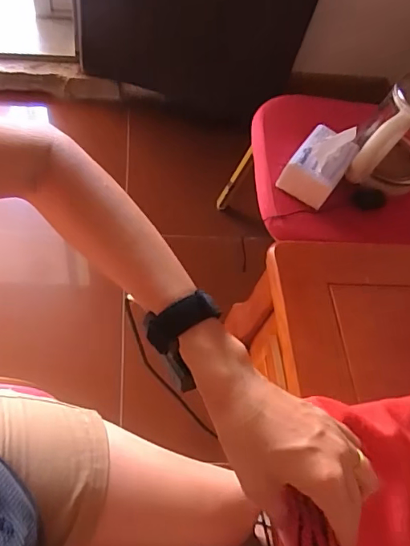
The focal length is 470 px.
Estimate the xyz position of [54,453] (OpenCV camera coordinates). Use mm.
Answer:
(-169, 195, 515)

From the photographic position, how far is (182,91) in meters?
1.75

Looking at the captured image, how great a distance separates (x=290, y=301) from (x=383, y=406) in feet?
0.55

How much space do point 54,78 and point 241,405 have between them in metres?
1.37

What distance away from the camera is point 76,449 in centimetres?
52.3

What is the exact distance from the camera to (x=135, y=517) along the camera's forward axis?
54.1cm

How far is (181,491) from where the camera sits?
555mm

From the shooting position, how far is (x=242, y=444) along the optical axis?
0.34 meters

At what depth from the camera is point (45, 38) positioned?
57.36 inches

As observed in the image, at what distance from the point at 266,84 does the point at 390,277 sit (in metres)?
1.18

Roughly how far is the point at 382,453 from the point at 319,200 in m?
0.50

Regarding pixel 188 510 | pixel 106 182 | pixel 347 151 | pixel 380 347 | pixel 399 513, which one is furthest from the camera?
pixel 347 151

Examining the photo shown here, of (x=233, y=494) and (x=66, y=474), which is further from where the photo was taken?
(x=233, y=494)

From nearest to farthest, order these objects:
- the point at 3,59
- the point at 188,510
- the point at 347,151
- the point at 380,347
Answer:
the point at 188,510 → the point at 380,347 → the point at 347,151 → the point at 3,59

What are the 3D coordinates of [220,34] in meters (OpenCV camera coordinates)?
(0.044, -0.792, 1.494)

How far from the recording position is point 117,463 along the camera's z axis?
554mm

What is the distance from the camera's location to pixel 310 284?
2.129 ft

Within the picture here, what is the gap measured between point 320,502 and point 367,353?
32.2cm

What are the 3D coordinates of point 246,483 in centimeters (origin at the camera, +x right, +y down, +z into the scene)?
(2.6, 14.7, 35.4)

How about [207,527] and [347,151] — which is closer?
[207,527]

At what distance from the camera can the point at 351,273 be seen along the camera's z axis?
665mm

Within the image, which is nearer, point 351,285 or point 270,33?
point 351,285

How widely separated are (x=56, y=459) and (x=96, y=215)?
0.31 metres
